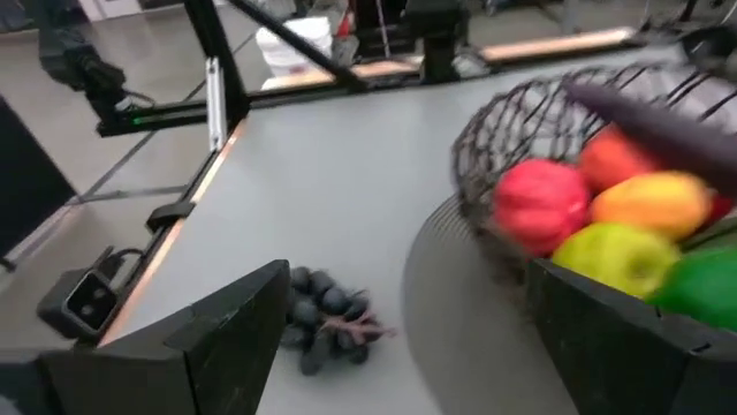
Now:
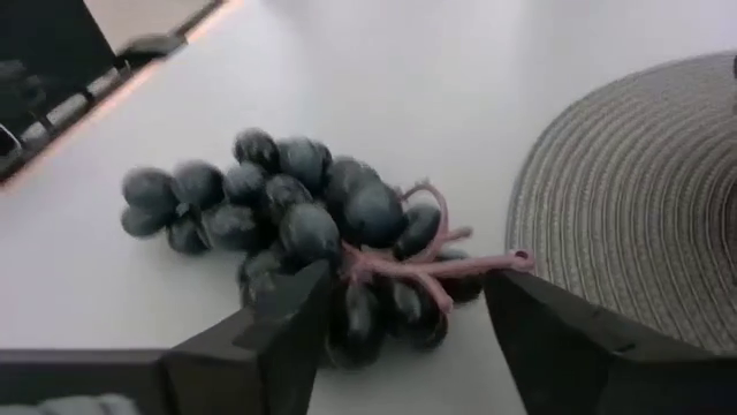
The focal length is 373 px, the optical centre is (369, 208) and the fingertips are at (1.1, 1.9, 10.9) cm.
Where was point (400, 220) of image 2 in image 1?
[347, 302]
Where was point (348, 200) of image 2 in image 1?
[323, 295]
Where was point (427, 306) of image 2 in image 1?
[352, 343]
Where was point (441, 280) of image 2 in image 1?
[364, 332]
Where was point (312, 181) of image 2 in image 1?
[303, 285]
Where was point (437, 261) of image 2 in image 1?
[361, 323]
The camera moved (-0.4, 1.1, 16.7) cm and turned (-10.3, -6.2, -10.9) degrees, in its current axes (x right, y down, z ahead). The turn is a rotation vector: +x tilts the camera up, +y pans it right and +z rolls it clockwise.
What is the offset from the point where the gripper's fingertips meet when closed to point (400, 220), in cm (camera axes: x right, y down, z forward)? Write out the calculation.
In image 1: (347, 302)
Lens distortion: small
Without the rotation = (347, 302) rotated by (10.3, 6.2, 10.9) degrees = (377, 231)
Shift in x = 377 - 400 = -23 px
Pixels from centre = 377 - 369 = 8 px
Depth = (focal length * move right - pixels from centre * move ahead) / shift = (373 * (-0.4) - 8 * 16.7) / (-23) = (-149.2 - 133.6) / (-23) = -282.8 / (-23) = 12.3 cm
Right of the camera = (x - centre x) * depth / focal length = (400 - 369) * 12.3 / 373 = 1.0 cm
Down from the camera = (y - centre y) * depth / focal length = (220 - 208) * 12.3 / 373 = 0.4 cm
Offset = (right, down, depth) - fingertips = (1.0, 0.4, 12.3) - (1.1, 1.9, 10.9) = (-0.1, -1.5, 1.4) cm
Would closing now pinch that exact spot? no
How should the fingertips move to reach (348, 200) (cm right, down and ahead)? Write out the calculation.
In image 1: (323, 295)
Lens distortion: small, but the shift is too small to rely on once the turn is undone
Depth by eye ≈ 11.9 cm
Right of the camera = (x - centre x) * depth / focal length = (348 - 369) * 11.9 / 373 = -0.7 cm
Down from the camera = (y - centre y) * depth / focal length = (200 - 208) * 11.9 / 373 = -0.3 cm
Offset = (right, down, depth) - fingertips = (-0.7, -0.3, 11.9) - (1.1, 1.9, 10.9) = (-1.8, -2.2, 1.0) cm
Would closing now pinch that exact spot? no
